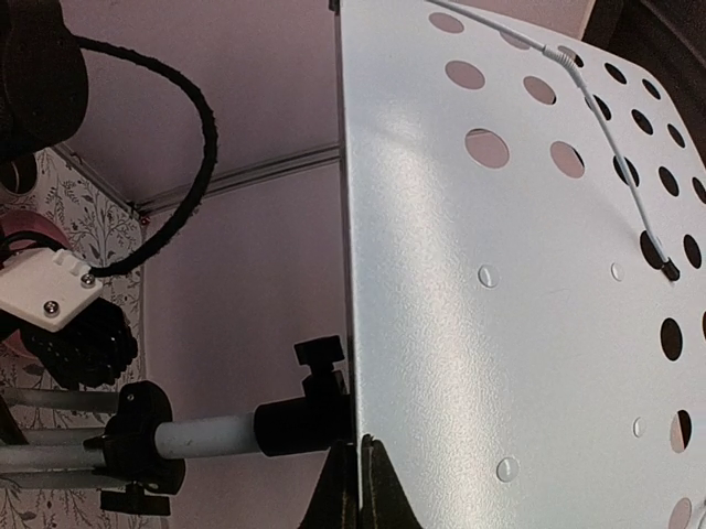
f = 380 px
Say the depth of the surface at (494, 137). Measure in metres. approx. 0.141 meters
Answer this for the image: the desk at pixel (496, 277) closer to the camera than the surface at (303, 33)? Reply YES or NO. YES
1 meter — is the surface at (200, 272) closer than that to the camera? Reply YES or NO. YES
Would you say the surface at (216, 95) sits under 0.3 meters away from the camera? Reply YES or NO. NO
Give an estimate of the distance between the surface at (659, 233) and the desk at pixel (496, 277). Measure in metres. approx. 0.108 meters
